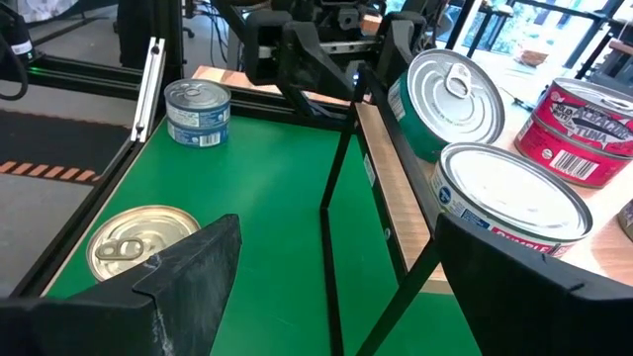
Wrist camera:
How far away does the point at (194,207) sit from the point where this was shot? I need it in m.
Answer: Around 0.362 m.
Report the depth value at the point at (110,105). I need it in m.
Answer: Around 2.036 m.
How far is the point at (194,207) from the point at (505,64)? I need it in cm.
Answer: Around 432.0 cm.
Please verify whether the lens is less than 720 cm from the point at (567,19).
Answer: Yes.
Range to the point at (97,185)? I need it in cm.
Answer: Around 36.0 cm.
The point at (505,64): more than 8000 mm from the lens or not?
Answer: No.
